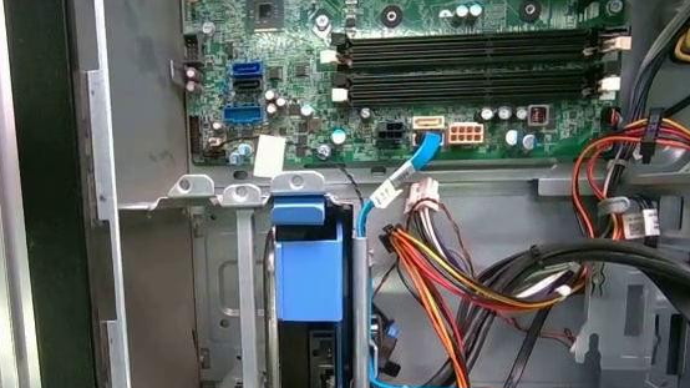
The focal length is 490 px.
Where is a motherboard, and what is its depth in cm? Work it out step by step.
Position in the image: (350, 58)
Edges: (184, 63), (619, 63)
Size in pixels = 619 - 184 = 435 px
Real size: about 23.4 cm
Distance = focal length * real size / size in pixels = 490 * 23.4 / 435 = 26.4 cm
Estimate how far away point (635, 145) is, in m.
0.262
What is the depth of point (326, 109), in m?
0.288
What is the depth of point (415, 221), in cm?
29.0
